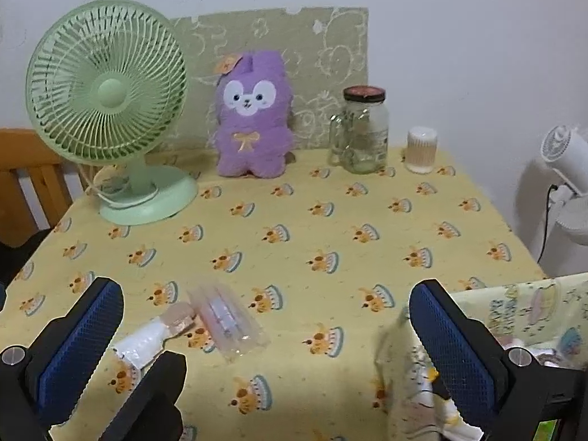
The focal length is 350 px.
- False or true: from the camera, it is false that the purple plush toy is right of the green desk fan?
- false
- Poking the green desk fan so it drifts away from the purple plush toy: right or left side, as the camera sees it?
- right
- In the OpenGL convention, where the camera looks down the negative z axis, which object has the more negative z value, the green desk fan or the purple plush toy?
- the purple plush toy
